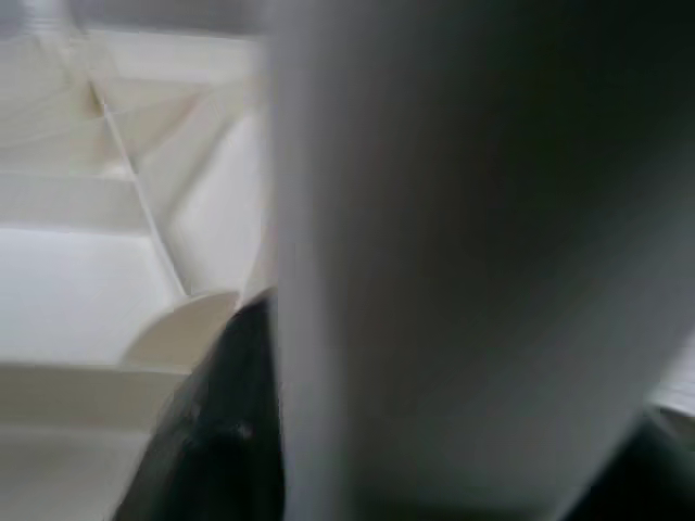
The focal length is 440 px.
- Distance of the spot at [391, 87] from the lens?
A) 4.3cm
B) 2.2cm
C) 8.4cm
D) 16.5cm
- A
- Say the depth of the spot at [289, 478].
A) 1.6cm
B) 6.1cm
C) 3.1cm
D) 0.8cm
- B
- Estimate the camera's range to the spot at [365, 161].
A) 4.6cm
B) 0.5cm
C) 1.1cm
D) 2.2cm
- A
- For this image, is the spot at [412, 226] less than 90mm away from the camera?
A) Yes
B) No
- A
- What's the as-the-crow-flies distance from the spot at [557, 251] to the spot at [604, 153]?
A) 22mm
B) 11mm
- B
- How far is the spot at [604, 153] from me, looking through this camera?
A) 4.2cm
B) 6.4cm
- A
